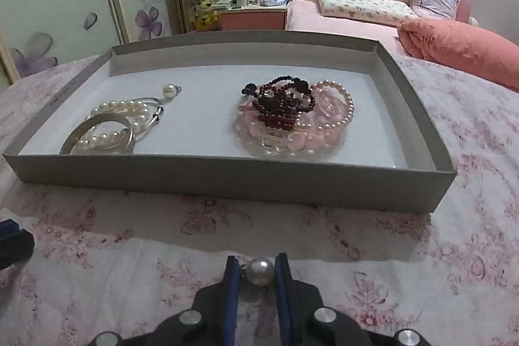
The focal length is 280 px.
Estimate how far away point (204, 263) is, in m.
0.133
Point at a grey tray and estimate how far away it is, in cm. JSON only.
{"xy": [213, 184], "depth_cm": 14.6}
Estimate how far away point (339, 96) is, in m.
0.194
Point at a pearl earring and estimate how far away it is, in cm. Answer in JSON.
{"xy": [260, 272], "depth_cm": 11.8}
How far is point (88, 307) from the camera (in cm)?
11.6
